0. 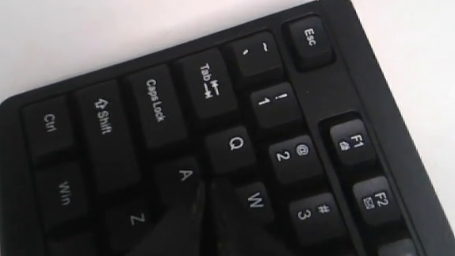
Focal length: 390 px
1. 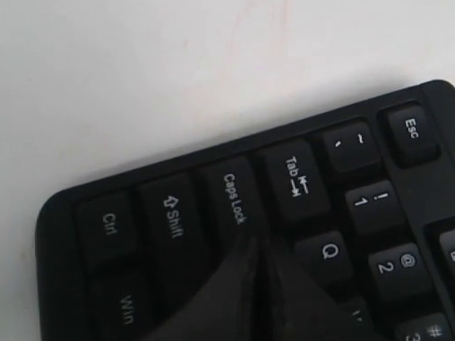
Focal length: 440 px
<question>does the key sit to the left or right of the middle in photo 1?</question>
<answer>left</answer>
